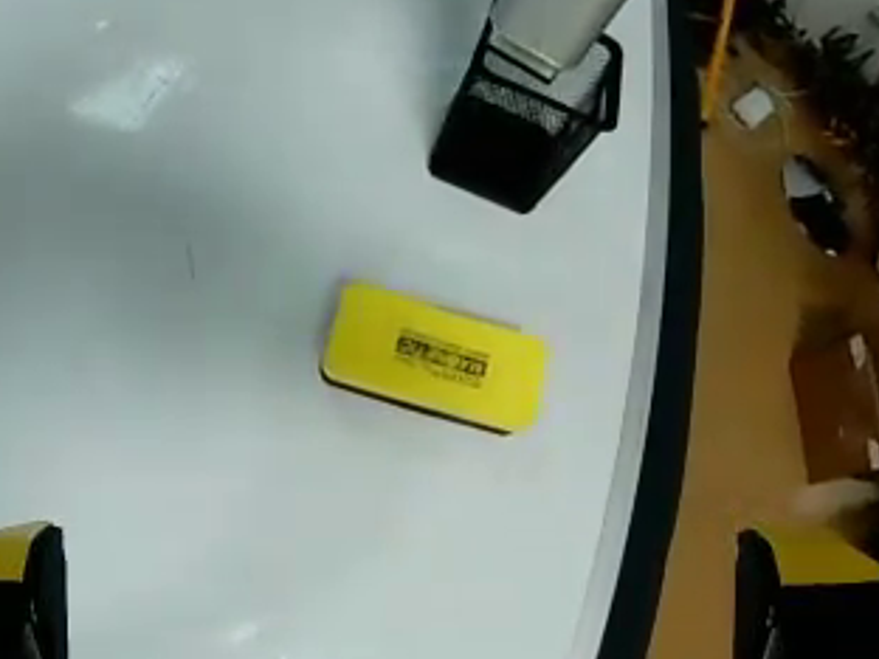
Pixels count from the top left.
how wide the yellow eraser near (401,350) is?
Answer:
Just about 50 millimetres.
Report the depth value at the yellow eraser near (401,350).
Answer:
It's 283 millimetres away.
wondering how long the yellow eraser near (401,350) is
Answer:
107 millimetres, roughly.
